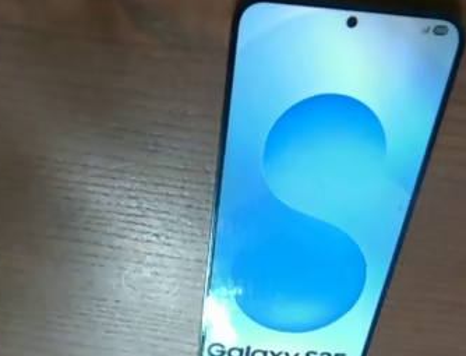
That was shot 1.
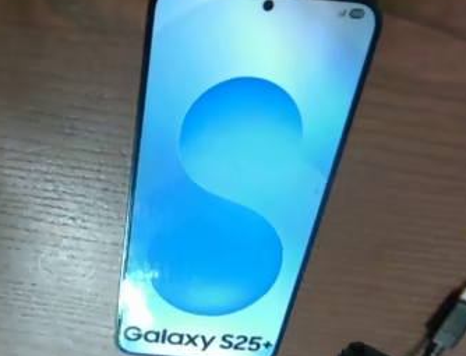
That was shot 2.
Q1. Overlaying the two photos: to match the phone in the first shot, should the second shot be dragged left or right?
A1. Right.

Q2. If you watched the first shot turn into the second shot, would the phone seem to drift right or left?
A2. Left.

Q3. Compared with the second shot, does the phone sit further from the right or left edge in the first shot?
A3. Left.

